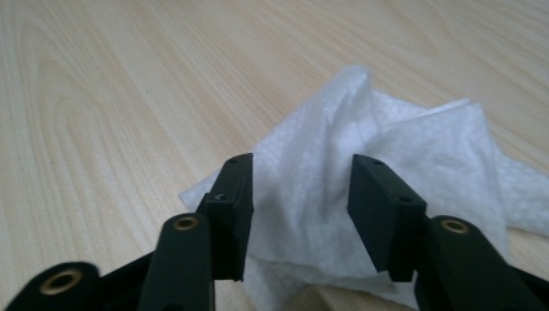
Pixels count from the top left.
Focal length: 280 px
Operator: the point at (159, 23) or the wipe at (414, 130) nearer to camera
Use a full sentence.
Robot: Checking the point at (159, 23) against the wipe at (414, 130), the one with less depth is the wipe at (414, 130).
Operator: how far away is the wipe at (414, 130) from the point at (442, 23)
No need to be exact. Use a full sentence.
Robot: The straight-line distance between the point at (442, 23) and the wipe at (414, 130) is 9 centimetres.
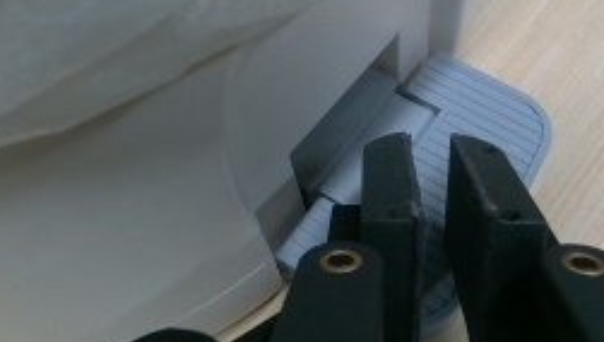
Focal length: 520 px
Operator: the pedal at (480, 111) or the point at (97, 97) nearer to camera
Use a full sentence.
Robot: Checking the pedal at (480, 111) against the point at (97, 97), the one with less depth is the point at (97, 97).
Operator: how far away is the pedal at (480, 111) from the point at (143, 225)
No need to be exact. Use a full sentence.
Robot: The straight-line distance between the point at (143, 225) and the pedal at (480, 111) is 7 centimetres.
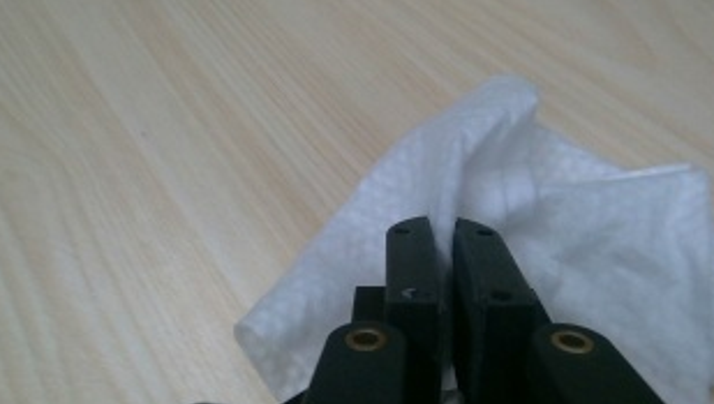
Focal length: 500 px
Operator: the point at (188, 123) or the crumpled white tissue at (592, 234) nearer to camera
Use a full sentence.
Robot: Checking the point at (188, 123) against the crumpled white tissue at (592, 234), the one with less depth is the crumpled white tissue at (592, 234).
Operator: how far away is the point at (442, 54) from the point at (380, 5)
No need to be exact. Use a full sentence.
Robot: The straight-line distance between the point at (380, 5) and the point at (442, 54) is 3 centimetres.
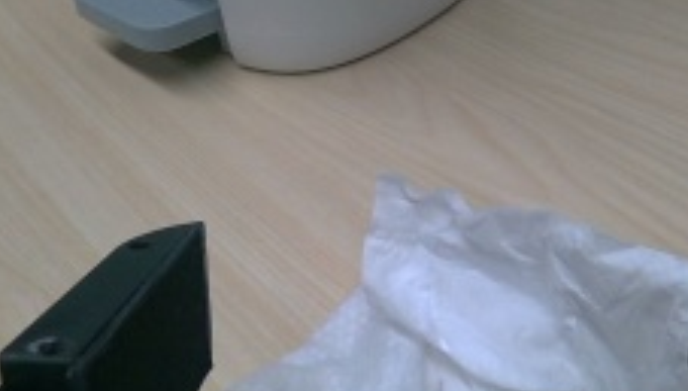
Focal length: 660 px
Operator: the point at (425, 46) or the crumpled tissue at (489, 350) nearer to camera
Use a full sentence.
Robot: Checking the point at (425, 46) against the crumpled tissue at (489, 350), the one with less depth is the crumpled tissue at (489, 350).
Operator: how far away is the crumpled tissue at (489, 350) from the point at (56, 4)
No need to be exact. Use a full sentence.
Robot: The straight-line distance between the point at (56, 4) and the crumpled tissue at (489, 350) is 30 centimetres.
